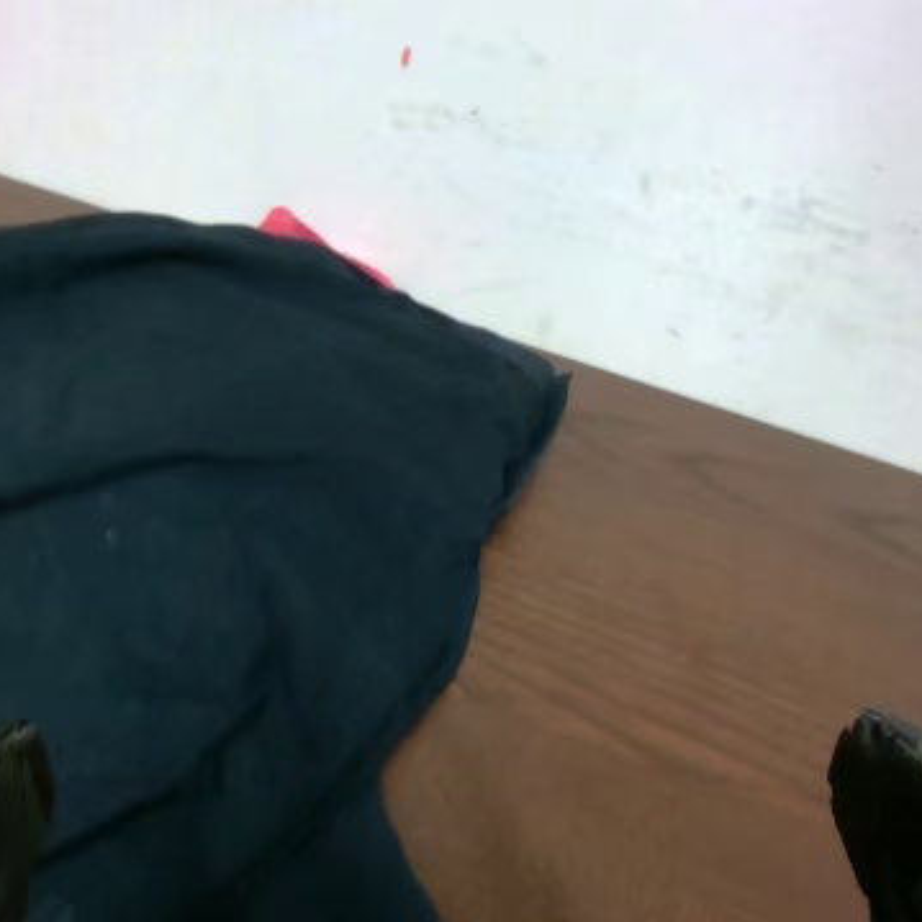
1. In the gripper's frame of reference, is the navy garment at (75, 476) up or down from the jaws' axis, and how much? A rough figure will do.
4 centimeters down.
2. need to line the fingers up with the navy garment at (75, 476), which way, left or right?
Left.
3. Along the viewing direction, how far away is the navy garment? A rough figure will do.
About 26 centimeters.
